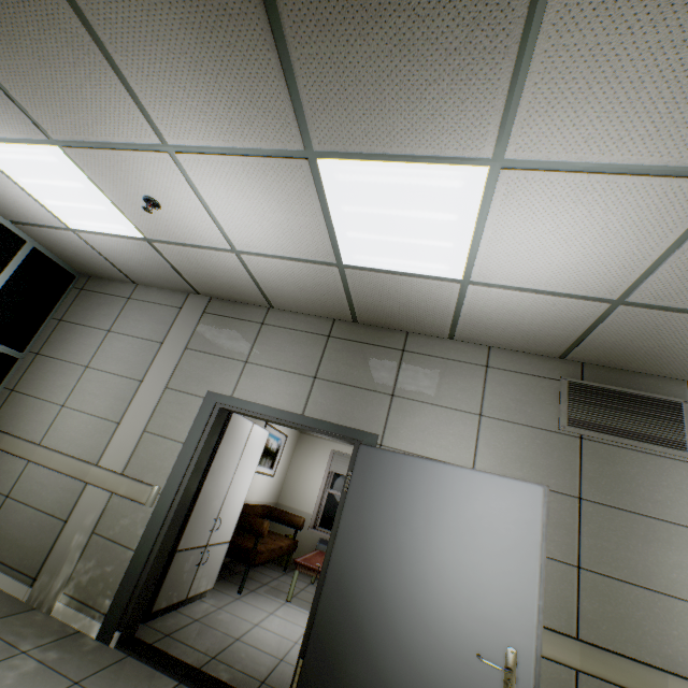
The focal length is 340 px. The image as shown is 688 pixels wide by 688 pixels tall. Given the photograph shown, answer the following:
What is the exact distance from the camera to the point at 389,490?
2799 millimetres

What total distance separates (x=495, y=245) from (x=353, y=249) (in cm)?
100

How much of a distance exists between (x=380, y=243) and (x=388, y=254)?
0.40 ft

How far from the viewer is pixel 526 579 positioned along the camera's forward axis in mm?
2195

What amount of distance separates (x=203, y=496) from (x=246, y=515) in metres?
1.58

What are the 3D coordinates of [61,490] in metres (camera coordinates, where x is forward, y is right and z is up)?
(3.46, -2.84, -1.48)

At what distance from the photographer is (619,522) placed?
263cm

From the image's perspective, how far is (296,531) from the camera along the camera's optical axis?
6.73 meters

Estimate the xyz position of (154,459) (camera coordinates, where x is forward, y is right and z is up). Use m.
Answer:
(3.46, -1.91, -1.16)

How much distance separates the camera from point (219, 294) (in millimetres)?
4051

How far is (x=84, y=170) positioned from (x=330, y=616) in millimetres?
3885

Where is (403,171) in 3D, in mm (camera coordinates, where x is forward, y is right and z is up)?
(1899, 329, 953)

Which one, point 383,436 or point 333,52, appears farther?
point 383,436

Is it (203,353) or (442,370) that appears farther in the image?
(203,353)

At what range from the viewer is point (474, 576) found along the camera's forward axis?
2.31 meters

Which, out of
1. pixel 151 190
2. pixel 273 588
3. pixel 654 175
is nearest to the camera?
pixel 654 175

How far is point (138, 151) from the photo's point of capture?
7.64 feet

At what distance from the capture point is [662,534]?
101 inches

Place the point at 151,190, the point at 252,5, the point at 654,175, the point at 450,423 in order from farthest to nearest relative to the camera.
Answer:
the point at 450,423
the point at 151,190
the point at 654,175
the point at 252,5

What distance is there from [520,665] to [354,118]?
3.19m

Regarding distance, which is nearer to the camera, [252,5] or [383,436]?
[252,5]

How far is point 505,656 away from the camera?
2.06m

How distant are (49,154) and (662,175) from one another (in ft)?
12.8
